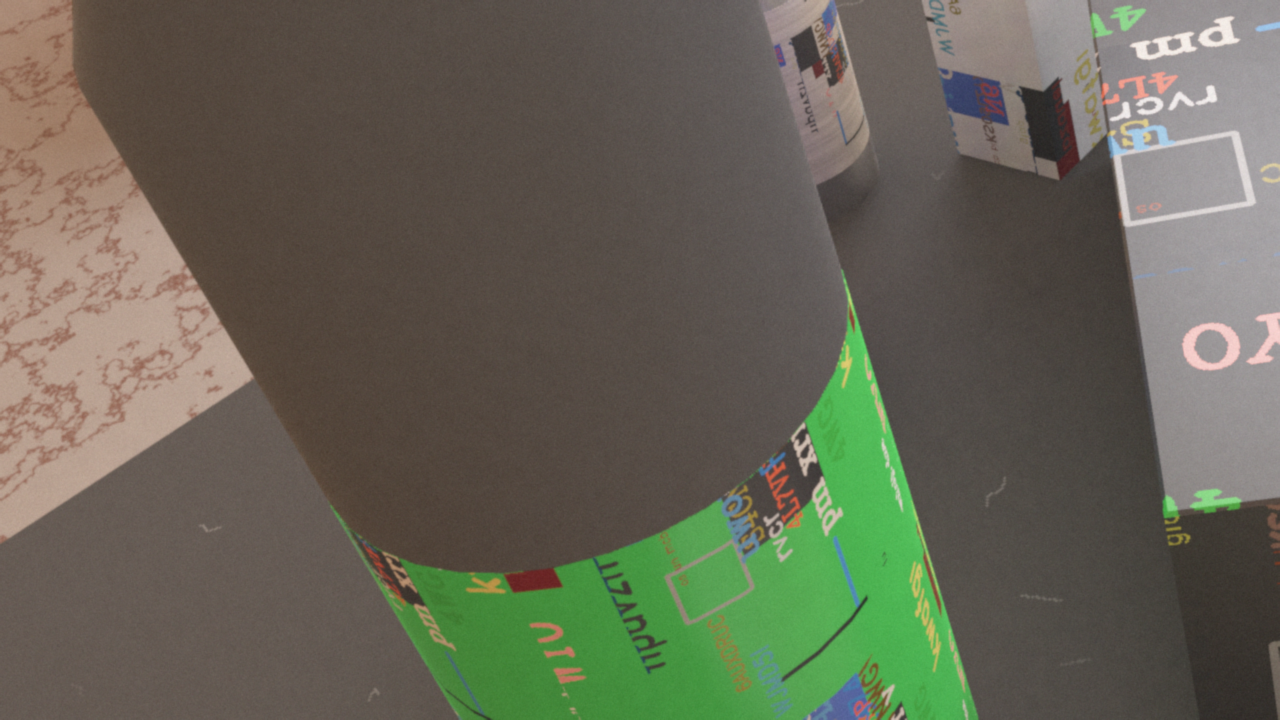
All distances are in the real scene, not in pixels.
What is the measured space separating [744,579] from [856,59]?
383 mm

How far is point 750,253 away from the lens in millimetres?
235

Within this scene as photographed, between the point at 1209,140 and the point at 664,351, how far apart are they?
0.216m

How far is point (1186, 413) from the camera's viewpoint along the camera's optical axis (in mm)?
342

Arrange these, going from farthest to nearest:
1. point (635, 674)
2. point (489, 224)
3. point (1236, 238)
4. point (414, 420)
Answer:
point (1236, 238)
point (635, 674)
point (414, 420)
point (489, 224)

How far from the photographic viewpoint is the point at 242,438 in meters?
0.558

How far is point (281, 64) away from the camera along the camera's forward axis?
199mm

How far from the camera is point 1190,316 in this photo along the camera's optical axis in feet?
1.184

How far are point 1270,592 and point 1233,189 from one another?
95mm

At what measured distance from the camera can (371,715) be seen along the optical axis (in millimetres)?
453

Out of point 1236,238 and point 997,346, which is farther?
point 997,346

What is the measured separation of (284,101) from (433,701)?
27.5cm

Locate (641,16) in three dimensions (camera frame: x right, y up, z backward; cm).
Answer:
(0.0, 4.0, -20.9)

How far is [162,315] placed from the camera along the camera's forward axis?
1944 millimetres

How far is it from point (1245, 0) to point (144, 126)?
311 millimetres

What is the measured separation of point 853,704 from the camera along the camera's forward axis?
0.284 metres

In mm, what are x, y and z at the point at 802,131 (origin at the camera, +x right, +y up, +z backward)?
(48, 67, -526)

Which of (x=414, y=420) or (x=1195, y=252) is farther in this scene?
(x=1195, y=252)

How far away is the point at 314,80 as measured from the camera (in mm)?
199

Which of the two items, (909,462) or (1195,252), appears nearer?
(1195,252)

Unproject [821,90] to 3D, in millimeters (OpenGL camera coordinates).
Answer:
(53, 79, -522)

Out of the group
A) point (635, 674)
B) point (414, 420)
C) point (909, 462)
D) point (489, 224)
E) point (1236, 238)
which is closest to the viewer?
point (489, 224)
